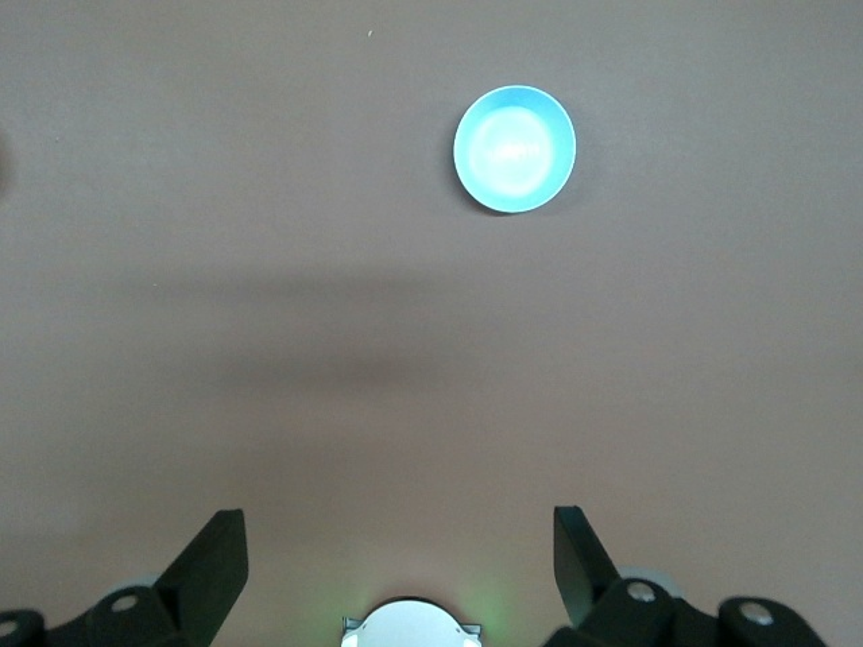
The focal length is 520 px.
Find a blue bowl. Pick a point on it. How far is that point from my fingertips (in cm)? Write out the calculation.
Where the fingertips would meet: at (400, 515), depth ≈ 16.4 cm
Blue bowl: at (514, 151), depth ≈ 54.7 cm
Ahead = object depth - fingertip depth = 54.7 - 16.4 = 38.3 cm
Right of the fingertips ≈ 9.4 cm
Down from the fingertips ≈ -24.3 cm
Straight-line distance = sqrt(ahead^2 + right^2 + down^2) = sqrt(38.3^2 + 9.4^2 + (-24.3)^2) = 46.3 cm
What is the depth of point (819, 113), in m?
0.528
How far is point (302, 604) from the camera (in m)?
0.703
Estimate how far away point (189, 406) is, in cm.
63.6
